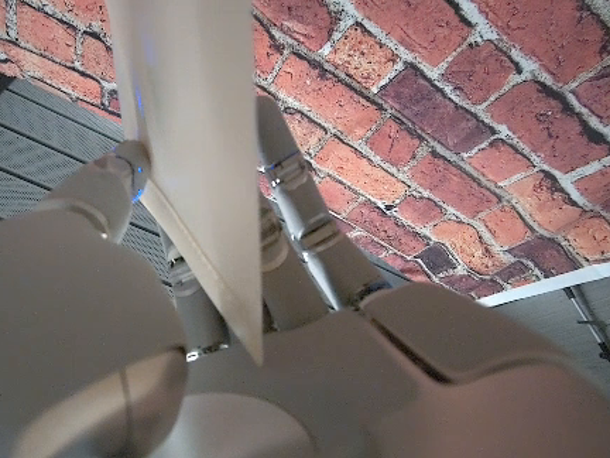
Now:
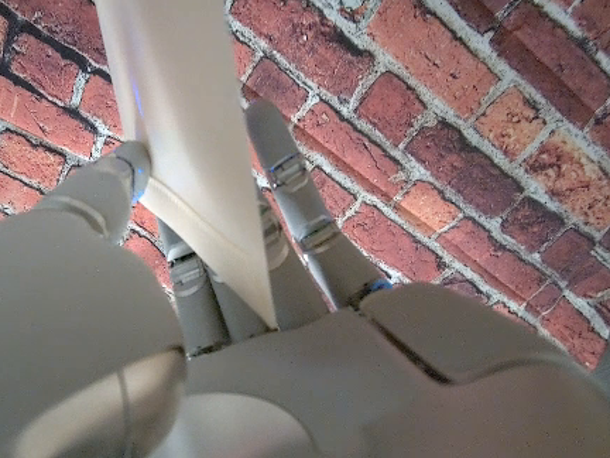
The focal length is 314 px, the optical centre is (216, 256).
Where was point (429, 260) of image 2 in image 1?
[593, 38]
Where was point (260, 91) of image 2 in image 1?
out of view
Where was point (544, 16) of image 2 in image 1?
out of view
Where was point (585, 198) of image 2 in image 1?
out of view
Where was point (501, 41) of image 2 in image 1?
out of view
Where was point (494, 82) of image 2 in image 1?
out of view
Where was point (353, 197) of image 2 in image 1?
out of view
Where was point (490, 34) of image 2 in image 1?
out of view
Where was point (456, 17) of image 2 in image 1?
out of view
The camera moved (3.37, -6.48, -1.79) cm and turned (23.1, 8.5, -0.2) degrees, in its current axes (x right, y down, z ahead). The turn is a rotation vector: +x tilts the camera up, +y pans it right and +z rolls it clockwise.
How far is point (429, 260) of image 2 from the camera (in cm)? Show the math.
Same point in image 1: (593, 38)
Lens distortion: small, but non-square pixels can throw off triangulation
Estimated depth: about 52.0 cm
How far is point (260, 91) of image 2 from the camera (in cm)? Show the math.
Same point in image 1: out of view, so can't triangulate
Estimated depth: about 44.7 cm
